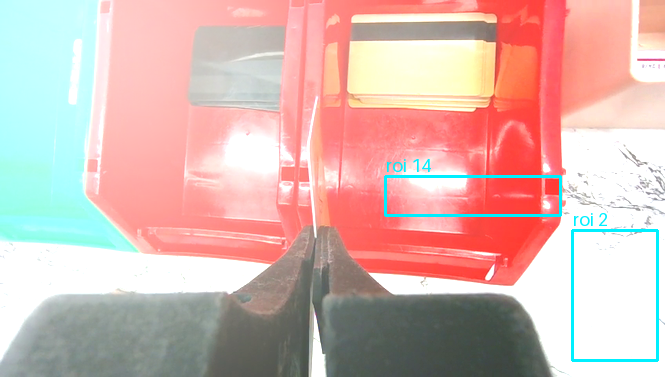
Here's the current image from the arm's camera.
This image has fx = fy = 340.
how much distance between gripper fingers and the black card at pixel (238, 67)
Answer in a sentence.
It measures 15.9 centimeters.
